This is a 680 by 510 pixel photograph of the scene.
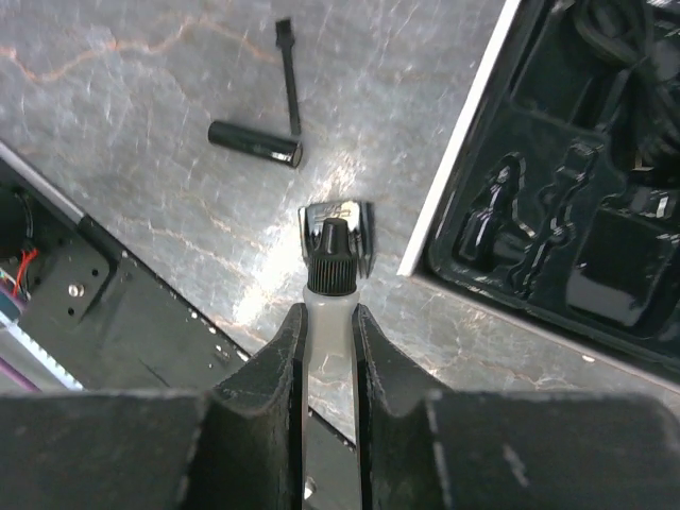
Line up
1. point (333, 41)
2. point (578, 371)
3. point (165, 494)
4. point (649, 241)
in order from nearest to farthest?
point (165, 494), point (649, 241), point (578, 371), point (333, 41)

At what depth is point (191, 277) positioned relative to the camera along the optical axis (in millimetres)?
317

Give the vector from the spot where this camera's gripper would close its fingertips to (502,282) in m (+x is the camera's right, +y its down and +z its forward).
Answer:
(0.088, -0.007, 0.069)

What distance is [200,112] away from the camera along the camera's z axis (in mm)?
307

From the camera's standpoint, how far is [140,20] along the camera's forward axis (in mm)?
313

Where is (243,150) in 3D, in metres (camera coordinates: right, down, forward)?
(-0.065, -0.073, 0.288)

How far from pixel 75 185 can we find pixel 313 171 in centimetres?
20.1

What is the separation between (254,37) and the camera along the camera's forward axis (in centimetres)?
29.4

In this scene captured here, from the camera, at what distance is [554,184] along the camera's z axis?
21.1 centimetres

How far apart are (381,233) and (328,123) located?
8.4cm

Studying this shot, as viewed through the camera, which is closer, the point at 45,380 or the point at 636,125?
the point at 636,125

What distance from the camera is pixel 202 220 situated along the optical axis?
312 millimetres

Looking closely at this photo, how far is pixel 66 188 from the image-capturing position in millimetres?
337

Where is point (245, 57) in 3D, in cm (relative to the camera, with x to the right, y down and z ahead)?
(-6.6, -14.2, 29.7)

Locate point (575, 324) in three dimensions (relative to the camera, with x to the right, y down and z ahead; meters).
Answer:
(0.121, 0.035, 0.210)

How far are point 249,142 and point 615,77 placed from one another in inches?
8.65

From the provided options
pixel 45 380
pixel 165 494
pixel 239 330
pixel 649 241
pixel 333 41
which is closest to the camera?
pixel 165 494

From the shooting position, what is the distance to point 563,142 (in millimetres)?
208

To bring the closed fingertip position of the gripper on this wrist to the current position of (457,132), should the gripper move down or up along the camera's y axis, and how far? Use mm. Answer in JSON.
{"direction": "up", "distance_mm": 84}

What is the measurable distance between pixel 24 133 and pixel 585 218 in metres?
0.418

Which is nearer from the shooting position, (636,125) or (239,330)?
(636,125)

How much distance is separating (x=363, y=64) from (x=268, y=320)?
191 mm

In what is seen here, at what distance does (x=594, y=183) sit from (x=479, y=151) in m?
0.059

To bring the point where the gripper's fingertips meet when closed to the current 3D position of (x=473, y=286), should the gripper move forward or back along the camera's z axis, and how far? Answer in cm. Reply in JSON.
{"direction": "forward", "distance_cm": 7.1}

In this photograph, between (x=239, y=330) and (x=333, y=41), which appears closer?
(x=333, y=41)

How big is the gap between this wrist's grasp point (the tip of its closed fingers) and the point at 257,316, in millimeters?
170

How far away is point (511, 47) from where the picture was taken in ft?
0.677
